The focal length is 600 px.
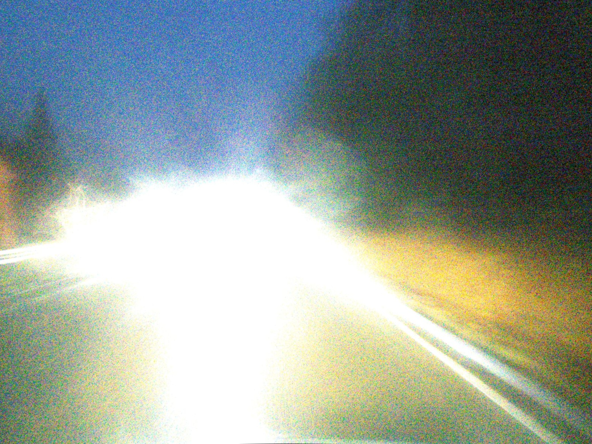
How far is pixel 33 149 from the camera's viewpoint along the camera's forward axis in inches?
2088

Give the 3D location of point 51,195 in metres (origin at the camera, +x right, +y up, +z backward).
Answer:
(-21.30, 2.24, -51.76)

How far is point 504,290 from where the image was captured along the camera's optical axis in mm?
9915

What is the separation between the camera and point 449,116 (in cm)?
2230

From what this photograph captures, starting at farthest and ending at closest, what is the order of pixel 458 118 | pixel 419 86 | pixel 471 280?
1. pixel 419 86
2. pixel 458 118
3. pixel 471 280

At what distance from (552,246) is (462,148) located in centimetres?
1182

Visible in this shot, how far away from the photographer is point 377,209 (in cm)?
3201

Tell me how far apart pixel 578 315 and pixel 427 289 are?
540cm

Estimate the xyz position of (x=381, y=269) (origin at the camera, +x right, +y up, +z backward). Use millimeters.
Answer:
(2541, -1365, -17854)

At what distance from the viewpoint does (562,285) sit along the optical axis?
883 cm

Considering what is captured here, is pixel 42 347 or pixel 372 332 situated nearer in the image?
pixel 42 347

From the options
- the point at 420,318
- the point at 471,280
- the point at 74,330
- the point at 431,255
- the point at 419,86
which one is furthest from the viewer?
the point at 419,86

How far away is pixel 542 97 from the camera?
1445cm

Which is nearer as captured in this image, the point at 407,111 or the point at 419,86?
the point at 419,86

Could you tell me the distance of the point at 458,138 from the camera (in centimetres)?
2276

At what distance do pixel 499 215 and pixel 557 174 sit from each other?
8.55 feet

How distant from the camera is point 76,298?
10.9 meters

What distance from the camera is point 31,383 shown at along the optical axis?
5.71 meters

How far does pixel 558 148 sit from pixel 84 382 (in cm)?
1318

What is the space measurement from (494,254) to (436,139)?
12299mm

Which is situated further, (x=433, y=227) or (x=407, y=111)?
(x=407, y=111)

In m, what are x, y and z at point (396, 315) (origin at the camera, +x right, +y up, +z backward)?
(1.68, -1.48, -10.00)

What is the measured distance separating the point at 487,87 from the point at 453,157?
5.18 m
